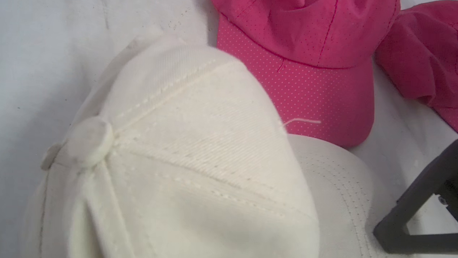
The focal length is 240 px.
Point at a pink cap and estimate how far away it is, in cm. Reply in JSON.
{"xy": [306, 0], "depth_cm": 22.8}
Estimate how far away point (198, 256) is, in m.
0.083
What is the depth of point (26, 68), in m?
0.202
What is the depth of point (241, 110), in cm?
10.7
